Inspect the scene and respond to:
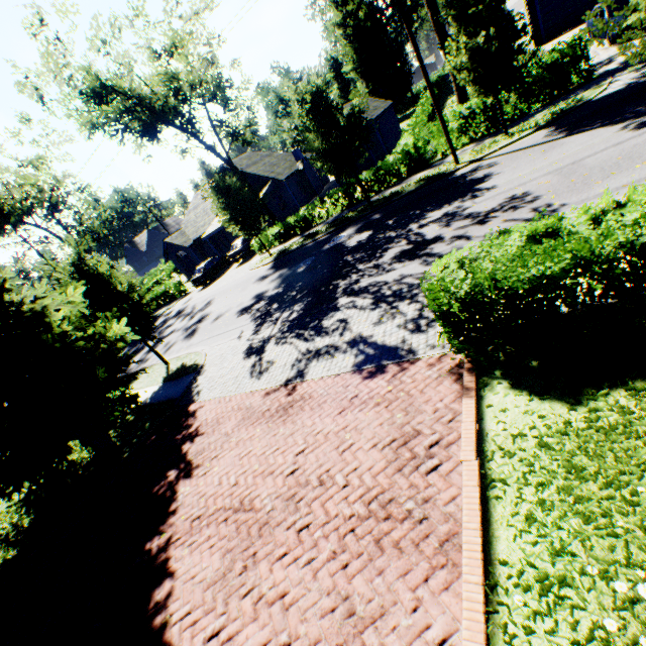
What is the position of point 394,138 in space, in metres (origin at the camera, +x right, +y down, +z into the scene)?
(6.91, -17.88, 31.34)

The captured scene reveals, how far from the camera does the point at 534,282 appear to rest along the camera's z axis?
15.3 ft

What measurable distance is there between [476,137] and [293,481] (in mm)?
20223

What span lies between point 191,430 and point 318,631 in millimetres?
6846

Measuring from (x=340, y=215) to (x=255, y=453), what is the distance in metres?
17.5

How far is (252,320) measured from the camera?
46.8 feet

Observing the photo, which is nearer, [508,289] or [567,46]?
[508,289]

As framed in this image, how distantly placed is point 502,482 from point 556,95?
1875cm

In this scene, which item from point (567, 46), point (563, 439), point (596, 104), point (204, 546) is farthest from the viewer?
point (567, 46)

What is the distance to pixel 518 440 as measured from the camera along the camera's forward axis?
418cm

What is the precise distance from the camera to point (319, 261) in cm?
1578

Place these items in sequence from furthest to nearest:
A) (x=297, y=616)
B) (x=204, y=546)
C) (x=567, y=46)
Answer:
(x=567, y=46) > (x=204, y=546) > (x=297, y=616)

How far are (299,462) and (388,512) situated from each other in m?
2.07

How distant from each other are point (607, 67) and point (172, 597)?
24.0 meters

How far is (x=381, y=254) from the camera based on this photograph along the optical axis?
12.1 metres

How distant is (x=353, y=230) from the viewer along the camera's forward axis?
16.9m

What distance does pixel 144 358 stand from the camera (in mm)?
20000

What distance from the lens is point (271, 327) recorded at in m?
12.4

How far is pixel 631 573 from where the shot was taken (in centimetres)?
263

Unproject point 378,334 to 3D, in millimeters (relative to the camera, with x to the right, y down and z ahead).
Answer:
(1364, 288, 8008)

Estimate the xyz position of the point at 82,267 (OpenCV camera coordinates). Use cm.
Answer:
(-970, -222, 1302)

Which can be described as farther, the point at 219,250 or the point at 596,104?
the point at 219,250

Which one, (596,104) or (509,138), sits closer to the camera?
(596,104)
